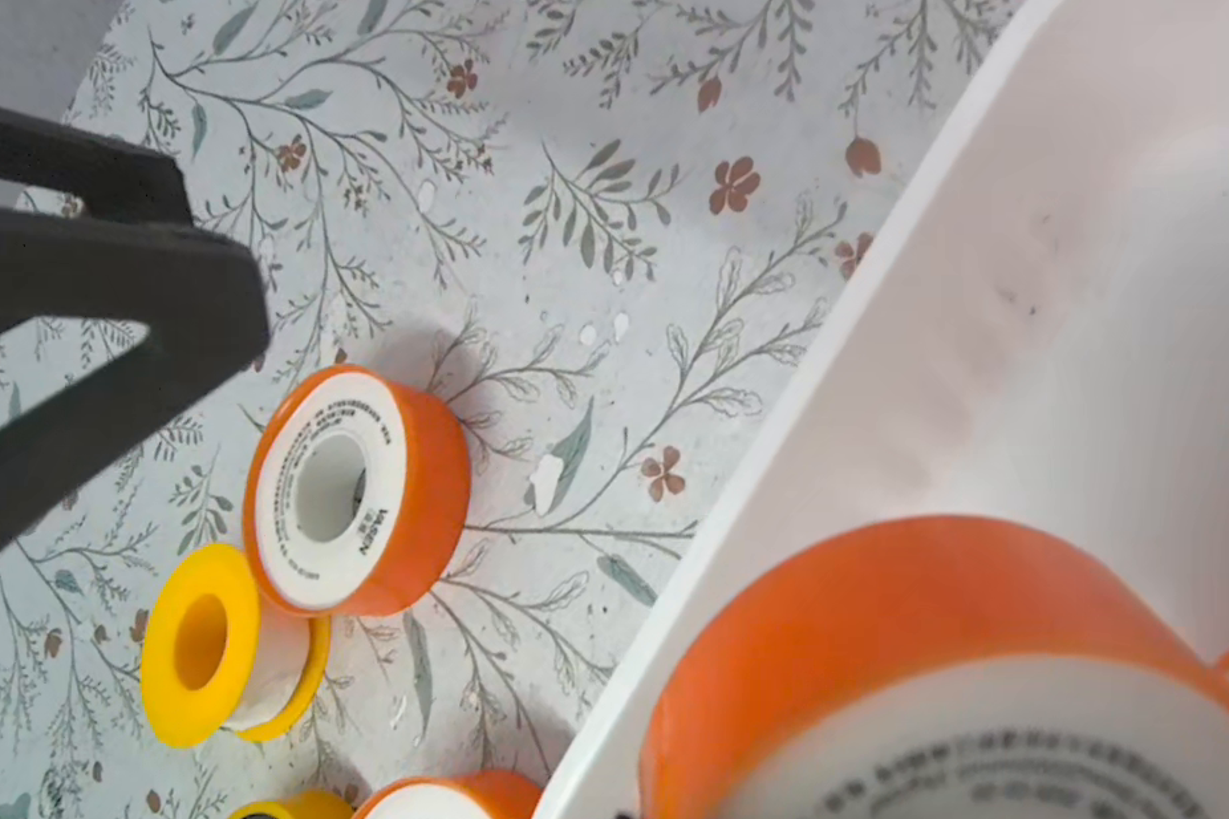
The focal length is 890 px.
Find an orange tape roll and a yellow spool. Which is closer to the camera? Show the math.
Orange tape roll: at (1073, 728), depth ≈ 8.1 cm
Yellow spool: at (232, 655), depth ≈ 27.8 cm
Depths: 8.1 < 27.8
Closer to the camera: orange tape roll
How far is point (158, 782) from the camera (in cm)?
31.6
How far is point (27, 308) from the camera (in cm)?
10.0
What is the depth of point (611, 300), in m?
0.275
